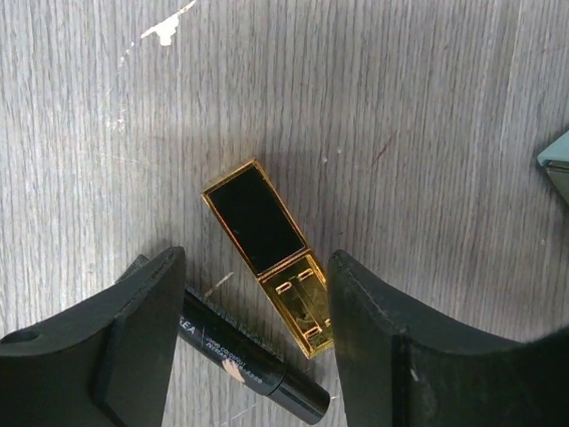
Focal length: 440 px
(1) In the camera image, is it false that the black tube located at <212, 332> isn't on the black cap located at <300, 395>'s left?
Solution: Yes.
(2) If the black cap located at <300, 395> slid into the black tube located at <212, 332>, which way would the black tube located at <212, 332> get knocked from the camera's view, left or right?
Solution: Left.
